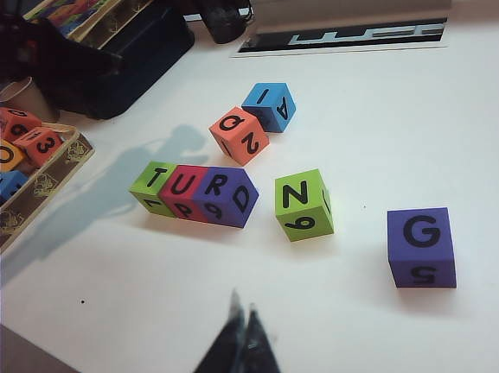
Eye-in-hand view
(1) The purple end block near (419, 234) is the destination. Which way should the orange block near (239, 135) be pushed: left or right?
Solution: right
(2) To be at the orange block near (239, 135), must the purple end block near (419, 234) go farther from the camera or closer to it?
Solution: farther
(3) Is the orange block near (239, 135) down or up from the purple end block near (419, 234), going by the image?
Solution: up
